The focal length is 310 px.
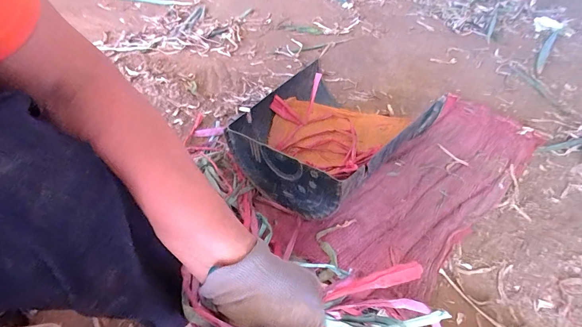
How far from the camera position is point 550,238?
62.7 centimetres

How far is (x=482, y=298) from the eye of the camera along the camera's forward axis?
53.2cm

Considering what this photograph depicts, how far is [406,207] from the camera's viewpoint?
0.655 m

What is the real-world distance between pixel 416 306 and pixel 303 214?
13.11 inches

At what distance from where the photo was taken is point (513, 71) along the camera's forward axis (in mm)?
1115

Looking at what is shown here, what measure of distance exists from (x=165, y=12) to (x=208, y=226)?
1630 mm

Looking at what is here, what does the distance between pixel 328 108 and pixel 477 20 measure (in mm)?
1045

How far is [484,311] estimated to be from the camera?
20.23 inches

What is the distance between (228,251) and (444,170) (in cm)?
63.8

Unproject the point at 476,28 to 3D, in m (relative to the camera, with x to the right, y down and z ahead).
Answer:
(0.822, -0.600, 1.389)

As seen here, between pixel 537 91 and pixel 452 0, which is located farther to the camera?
pixel 452 0

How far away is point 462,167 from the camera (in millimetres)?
754

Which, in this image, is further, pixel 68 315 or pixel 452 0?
pixel 452 0

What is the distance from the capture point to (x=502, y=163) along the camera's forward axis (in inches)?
30.14

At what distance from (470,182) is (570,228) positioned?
8.02 inches

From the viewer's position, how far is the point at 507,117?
912mm

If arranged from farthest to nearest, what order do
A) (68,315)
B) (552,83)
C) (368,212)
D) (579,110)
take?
(552,83) → (579,110) → (368,212) → (68,315)

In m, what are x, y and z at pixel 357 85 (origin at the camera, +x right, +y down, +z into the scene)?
(0.220, -0.259, 1.038)

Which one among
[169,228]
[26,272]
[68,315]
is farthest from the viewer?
[68,315]

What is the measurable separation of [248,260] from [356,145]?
57.8cm

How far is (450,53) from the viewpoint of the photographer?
48.58 inches

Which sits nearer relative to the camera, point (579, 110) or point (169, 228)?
point (169, 228)

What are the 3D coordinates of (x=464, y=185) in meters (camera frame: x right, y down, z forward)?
(0.395, 0.050, 0.711)
